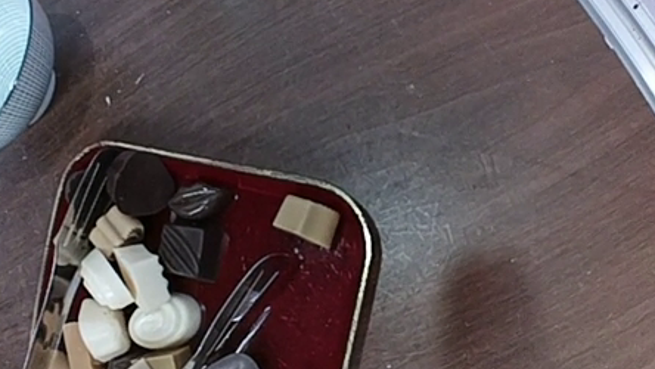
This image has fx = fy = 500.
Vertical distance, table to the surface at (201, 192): 0.015 m
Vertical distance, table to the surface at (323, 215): 0.021 m
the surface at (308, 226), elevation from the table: 0.025 m
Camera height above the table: 0.225 m
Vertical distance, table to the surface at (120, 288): 0.028 m
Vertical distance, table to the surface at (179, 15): 0.000 m
